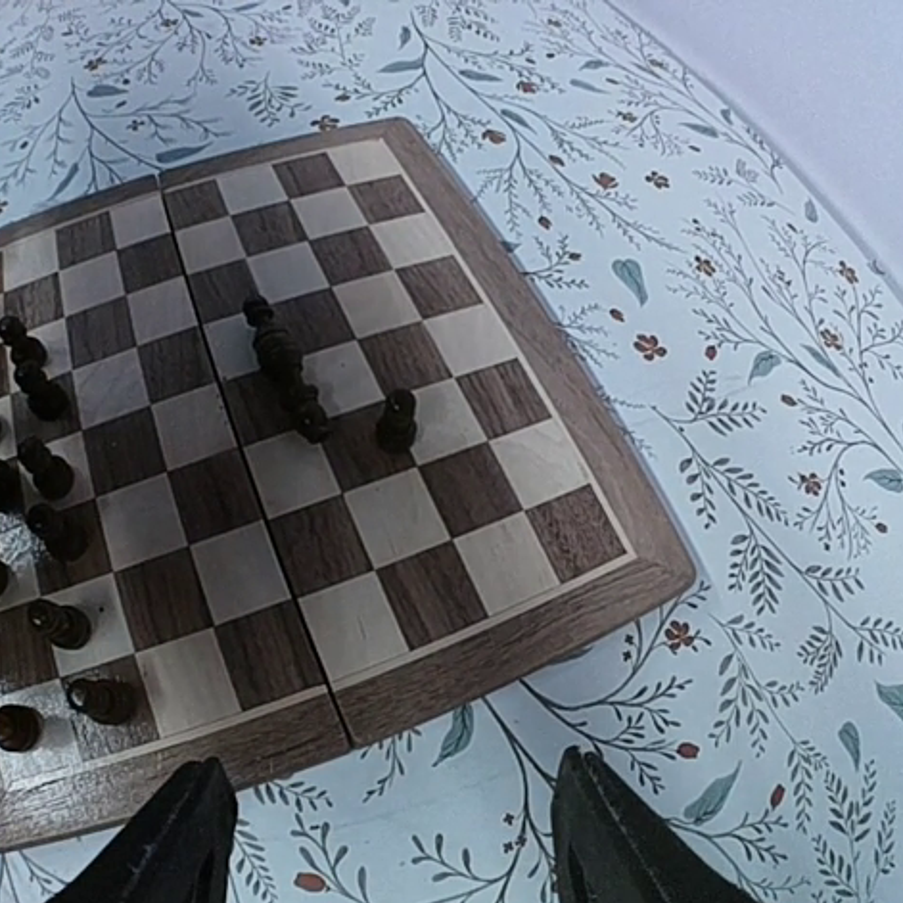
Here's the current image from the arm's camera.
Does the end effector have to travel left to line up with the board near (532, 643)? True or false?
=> False.
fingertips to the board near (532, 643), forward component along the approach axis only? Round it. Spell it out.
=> Four inches.
